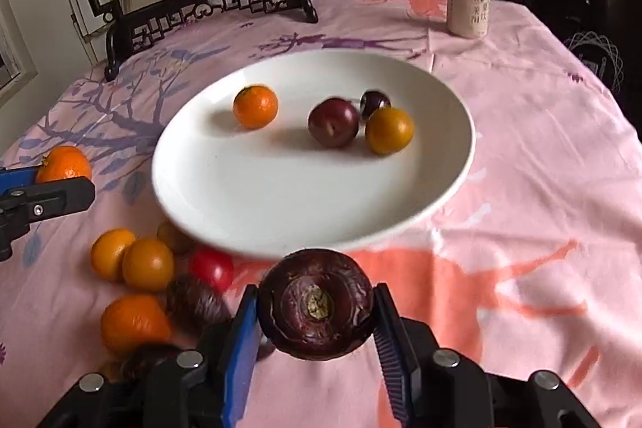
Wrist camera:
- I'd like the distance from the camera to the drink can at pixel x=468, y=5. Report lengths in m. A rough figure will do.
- 0.39 m
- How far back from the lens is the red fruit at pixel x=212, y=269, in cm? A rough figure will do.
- 19 cm
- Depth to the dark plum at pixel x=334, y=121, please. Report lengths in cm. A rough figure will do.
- 25 cm
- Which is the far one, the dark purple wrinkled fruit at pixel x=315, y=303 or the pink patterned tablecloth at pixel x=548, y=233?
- the pink patterned tablecloth
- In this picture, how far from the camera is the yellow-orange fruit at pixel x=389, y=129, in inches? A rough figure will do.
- 10 in
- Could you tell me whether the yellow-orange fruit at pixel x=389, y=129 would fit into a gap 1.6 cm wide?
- no
